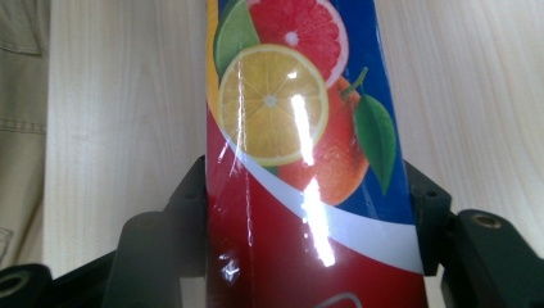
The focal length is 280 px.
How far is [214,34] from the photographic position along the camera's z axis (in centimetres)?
8.1

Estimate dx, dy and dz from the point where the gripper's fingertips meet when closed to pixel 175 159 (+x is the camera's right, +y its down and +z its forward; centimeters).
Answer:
(-7.9, -0.2, 9.1)

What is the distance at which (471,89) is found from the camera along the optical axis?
229mm

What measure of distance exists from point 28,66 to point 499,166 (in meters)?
0.41

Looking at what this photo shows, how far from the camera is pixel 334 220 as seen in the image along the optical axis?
0.07m

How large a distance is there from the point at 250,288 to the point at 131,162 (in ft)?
0.55

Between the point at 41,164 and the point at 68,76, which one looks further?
the point at 41,164

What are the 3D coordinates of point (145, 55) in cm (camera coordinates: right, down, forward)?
(-10.0, -7.7, 21.9)

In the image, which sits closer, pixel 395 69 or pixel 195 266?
pixel 195 266

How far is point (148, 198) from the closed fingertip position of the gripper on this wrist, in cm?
13.1

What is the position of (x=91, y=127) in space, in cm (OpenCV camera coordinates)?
(-13.3, -1.9, 20.5)

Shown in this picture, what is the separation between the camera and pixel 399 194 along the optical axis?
7.2cm

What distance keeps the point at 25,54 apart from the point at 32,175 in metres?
0.11

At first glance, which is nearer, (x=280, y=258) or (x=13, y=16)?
(x=280, y=258)

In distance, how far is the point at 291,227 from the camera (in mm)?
71

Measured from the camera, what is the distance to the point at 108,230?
19.1 cm

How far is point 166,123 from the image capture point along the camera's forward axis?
0.21 metres

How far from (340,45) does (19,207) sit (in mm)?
299

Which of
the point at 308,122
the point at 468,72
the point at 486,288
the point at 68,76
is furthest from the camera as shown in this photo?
the point at 468,72

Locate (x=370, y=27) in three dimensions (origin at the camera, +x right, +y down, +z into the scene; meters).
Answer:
(0.028, -0.036, 0.079)

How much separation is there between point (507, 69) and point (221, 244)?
11.19 inches

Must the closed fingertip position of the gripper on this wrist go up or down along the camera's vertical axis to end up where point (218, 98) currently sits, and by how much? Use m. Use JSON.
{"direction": "up", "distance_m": 0.022}

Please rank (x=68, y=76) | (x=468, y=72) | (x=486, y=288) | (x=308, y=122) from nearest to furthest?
(x=486, y=288) < (x=308, y=122) < (x=68, y=76) < (x=468, y=72)

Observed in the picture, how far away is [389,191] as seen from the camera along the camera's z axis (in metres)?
0.07

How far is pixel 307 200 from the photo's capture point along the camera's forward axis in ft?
0.24

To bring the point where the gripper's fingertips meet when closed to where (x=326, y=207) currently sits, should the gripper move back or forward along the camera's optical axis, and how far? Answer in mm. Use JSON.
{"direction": "back", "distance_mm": 41}

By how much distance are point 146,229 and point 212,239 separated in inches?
0.64
